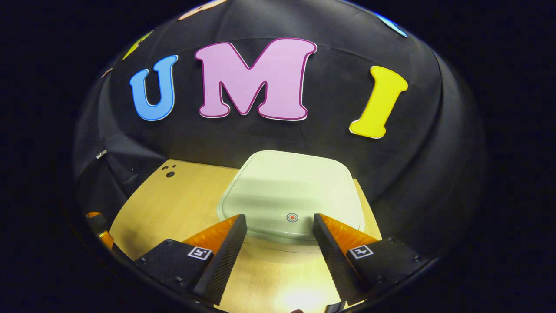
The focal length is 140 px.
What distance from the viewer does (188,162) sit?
0.677 meters

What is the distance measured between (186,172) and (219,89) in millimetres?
504

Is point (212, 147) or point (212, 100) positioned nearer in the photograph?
point (212, 100)

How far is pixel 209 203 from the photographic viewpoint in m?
0.462

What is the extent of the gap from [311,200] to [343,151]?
0.368 meters

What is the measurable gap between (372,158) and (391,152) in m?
0.101

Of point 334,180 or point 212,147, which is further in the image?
point 212,147

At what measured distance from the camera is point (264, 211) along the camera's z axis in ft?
0.539

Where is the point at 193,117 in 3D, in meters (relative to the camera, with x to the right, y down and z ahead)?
(-0.301, -0.176, 0.407)

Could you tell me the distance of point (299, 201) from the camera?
0.594 feet

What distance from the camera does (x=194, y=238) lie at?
0.083 metres

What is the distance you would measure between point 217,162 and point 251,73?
48.8cm

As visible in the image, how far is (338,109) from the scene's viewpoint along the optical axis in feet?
1.182

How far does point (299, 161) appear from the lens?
265 millimetres

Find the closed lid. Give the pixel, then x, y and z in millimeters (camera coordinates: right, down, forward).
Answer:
[295,191], at (25, 49, 197)

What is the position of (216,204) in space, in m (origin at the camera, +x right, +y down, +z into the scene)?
(-0.232, 0.184, 0.459)

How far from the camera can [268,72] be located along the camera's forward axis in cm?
29.5

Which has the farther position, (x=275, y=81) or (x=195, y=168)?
(x=195, y=168)
